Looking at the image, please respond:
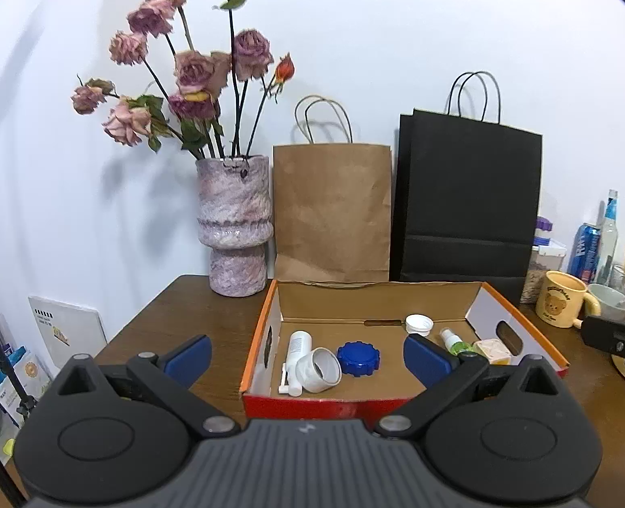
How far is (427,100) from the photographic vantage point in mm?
489

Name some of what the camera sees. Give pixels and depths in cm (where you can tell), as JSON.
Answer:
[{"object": "white cup", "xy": [319, 371]}, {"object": "box", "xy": [321, 405], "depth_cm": 21.0}, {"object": "brown table", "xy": [169, 311], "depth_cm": 45.9}, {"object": "small yellow-white case", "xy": [492, 351]}]

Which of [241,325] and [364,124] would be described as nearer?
[241,325]

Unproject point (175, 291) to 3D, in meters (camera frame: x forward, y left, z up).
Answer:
(0.533, 0.261, -0.071)

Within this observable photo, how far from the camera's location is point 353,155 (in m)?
0.483

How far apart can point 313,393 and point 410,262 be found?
26.8 centimetres

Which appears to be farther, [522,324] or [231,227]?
[231,227]

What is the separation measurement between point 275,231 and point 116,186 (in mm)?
413

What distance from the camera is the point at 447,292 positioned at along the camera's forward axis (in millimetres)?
428

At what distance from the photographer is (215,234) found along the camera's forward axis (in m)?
0.467

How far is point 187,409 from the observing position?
6.2 centimetres

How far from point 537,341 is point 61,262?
1.099 meters

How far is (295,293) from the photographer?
43.0cm

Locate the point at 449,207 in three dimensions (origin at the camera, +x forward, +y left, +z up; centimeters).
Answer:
(44.2, -21.7, 7.4)

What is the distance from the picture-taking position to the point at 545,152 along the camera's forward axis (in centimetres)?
48.7

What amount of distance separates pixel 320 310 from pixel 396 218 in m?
0.216

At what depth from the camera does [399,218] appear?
0.497m

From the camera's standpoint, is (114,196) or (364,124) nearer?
(364,124)
